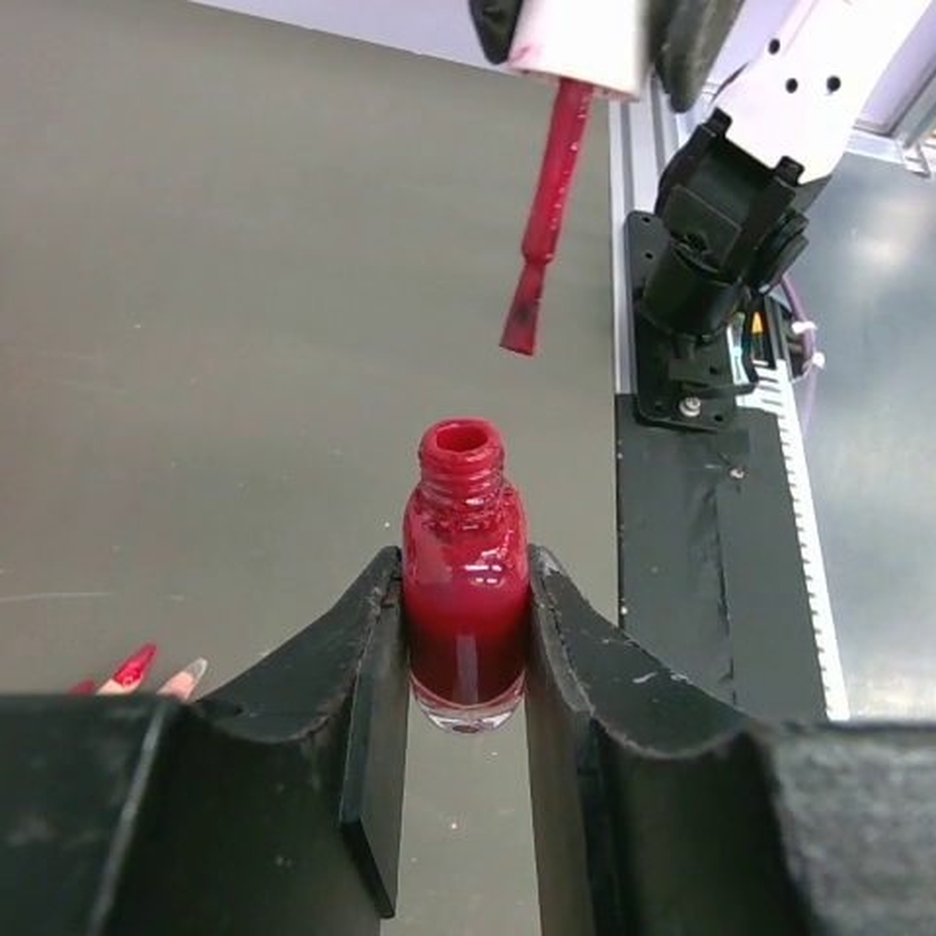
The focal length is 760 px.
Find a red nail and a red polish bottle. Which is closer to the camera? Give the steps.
Red nail: pixel (133, 671), depth ≈ 34.4 cm
Red polish bottle: pixel (467, 570), depth ≈ 11.1 cm
Comparison: 11.1 < 34.4
Closer to the camera: red polish bottle
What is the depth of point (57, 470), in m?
0.404
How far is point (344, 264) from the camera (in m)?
0.518
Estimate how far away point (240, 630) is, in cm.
37.9
